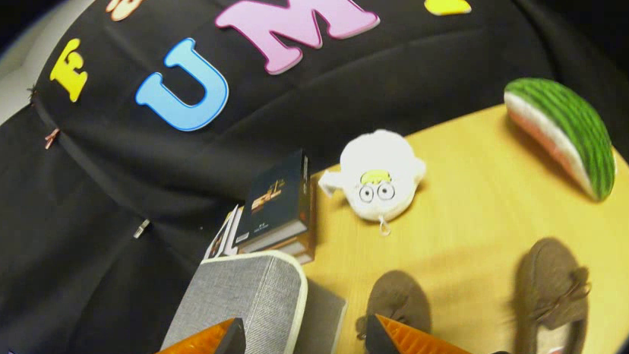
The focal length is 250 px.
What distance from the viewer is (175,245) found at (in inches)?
39.84

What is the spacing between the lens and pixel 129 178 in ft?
2.96

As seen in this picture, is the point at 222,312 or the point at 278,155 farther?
the point at 278,155

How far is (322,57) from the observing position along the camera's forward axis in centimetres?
61.3

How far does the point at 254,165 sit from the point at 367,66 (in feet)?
1.72

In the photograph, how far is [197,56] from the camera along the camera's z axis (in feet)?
2.02

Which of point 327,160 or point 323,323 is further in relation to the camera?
point 327,160

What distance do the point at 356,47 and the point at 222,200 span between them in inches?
31.86

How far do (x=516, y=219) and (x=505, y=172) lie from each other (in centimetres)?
12.0

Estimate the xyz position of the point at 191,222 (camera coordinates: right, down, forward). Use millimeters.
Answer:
(-556, 215, 1015)

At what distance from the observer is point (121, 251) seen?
0.81 m

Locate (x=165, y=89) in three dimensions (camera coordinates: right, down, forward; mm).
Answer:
(-482, -366, 684)

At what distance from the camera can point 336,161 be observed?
82.1 cm

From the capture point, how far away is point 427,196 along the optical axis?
1.447 feet

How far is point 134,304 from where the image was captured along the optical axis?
0.72 m

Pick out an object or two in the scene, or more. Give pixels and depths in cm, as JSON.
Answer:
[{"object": "table", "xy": [482, 189], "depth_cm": 37.3}, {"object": "storage box", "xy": [254, 318], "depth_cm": 21.0}]

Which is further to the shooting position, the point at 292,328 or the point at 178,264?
the point at 178,264

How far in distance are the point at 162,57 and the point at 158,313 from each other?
1151 mm
